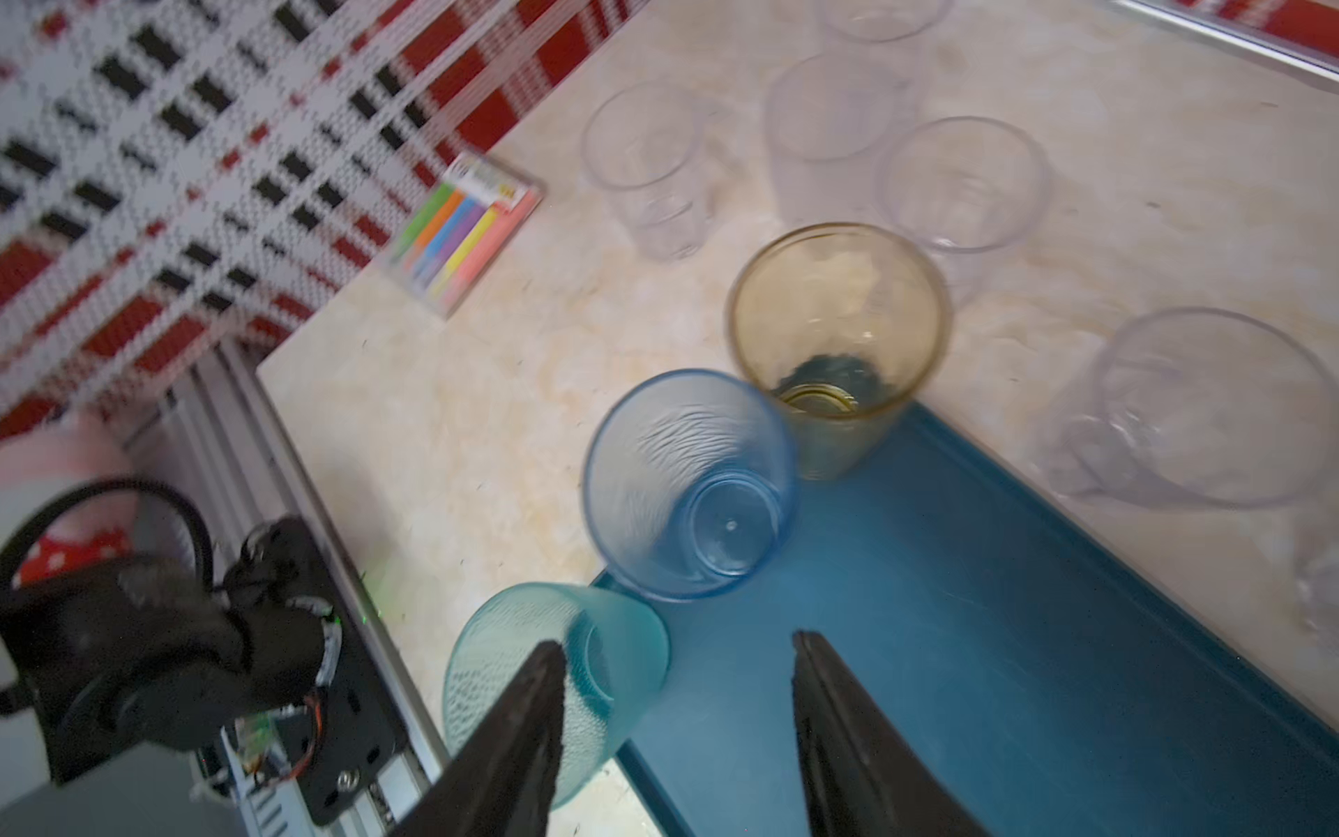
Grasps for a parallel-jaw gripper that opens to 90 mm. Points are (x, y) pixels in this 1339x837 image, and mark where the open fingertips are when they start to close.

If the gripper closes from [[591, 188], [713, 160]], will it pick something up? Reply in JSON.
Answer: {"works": true}

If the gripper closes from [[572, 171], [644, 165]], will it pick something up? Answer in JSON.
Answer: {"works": true}

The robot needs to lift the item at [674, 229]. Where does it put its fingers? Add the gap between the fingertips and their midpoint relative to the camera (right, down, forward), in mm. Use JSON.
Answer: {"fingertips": [[593, 197], [711, 149]], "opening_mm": 90, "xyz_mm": [-15, -159, 335]}

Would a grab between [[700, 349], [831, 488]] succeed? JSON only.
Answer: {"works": true}

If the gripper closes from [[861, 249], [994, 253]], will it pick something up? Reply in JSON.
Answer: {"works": false, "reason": "finger_hits_object"}

